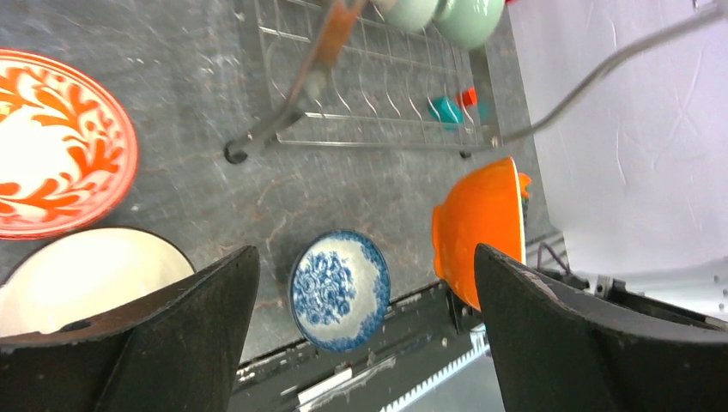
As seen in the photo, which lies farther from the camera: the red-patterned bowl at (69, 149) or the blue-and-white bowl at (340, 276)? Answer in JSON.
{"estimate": "blue-and-white bowl"}

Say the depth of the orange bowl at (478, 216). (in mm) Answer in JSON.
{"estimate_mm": 230}

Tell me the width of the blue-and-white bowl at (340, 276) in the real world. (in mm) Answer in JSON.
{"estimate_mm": 106}

